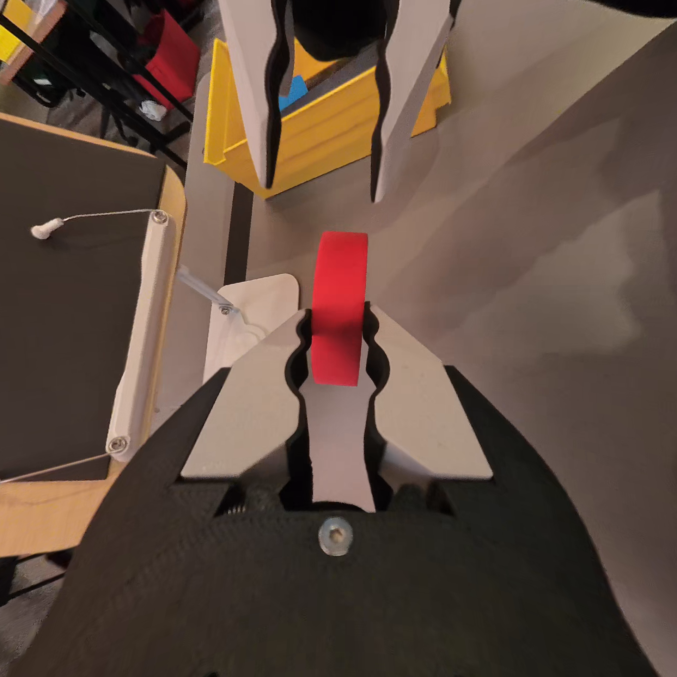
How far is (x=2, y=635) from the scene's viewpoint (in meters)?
1.820

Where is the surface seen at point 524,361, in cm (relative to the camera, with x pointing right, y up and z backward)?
(16.9, -2.1, -25.7)

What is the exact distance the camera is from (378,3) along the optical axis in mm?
140

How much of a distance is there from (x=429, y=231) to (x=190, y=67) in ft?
8.821

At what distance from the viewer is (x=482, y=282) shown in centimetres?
28.5

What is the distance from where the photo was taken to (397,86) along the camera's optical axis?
0.350 feet

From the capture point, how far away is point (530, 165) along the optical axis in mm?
284

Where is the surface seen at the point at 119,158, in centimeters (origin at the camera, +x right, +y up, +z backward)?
(-20.0, 16.5, -26.0)

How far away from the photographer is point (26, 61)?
5.706ft

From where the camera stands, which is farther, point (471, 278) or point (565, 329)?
point (471, 278)

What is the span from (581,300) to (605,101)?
0.192 metres

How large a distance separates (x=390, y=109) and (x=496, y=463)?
12.6cm

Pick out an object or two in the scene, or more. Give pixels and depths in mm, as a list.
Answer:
- red roll (339, 311): 132 mm

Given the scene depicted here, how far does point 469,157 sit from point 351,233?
0.265 m

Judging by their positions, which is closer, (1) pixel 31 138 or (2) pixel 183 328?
(1) pixel 31 138

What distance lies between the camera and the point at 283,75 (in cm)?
12.1

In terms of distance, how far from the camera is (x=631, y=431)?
0.218 m

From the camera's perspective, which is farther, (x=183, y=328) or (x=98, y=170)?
(x=183, y=328)
